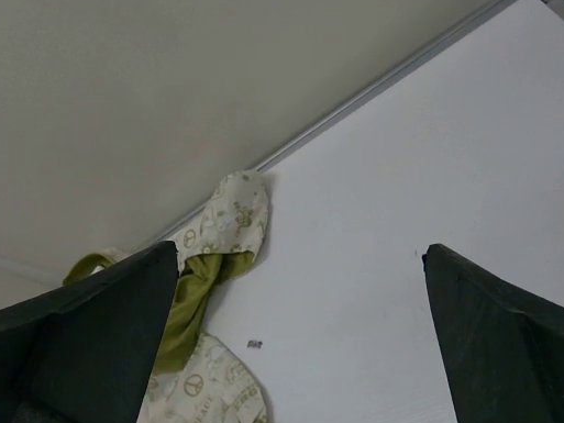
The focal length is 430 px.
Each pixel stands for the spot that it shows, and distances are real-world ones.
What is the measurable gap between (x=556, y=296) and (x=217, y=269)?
1.551ft

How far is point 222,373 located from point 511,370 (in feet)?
1.896

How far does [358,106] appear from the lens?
684 millimetres

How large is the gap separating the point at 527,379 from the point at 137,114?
725 mm

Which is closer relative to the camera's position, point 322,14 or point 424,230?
point 424,230

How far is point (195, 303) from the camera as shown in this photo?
2.241 ft

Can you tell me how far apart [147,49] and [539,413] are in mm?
663

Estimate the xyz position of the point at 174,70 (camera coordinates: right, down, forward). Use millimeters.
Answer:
(-163, -214, 662)

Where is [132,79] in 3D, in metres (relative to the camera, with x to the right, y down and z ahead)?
(-0.226, -0.200, 0.665)

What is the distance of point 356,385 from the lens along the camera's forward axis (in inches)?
18.64

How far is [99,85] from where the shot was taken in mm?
665

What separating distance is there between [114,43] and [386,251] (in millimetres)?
472

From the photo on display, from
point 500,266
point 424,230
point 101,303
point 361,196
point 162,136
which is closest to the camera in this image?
point 101,303

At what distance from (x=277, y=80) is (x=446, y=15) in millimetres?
283

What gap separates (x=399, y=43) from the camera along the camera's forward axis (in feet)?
2.191

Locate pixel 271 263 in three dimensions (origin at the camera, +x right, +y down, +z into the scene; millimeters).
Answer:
(-16, 77, 654)

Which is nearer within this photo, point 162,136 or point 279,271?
point 279,271

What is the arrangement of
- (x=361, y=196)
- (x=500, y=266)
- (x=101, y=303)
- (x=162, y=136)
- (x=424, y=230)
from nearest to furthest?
(x=101, y=303), (x=500, y=266), (x=424, y=230), (x=361, y=196), (x=162, y=136)

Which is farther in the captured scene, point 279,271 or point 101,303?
point 279,271

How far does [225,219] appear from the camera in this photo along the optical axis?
27.28 inches

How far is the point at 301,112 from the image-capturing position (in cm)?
75.3

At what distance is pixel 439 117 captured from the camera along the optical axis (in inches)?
22.25

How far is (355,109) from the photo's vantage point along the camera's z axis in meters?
0.687
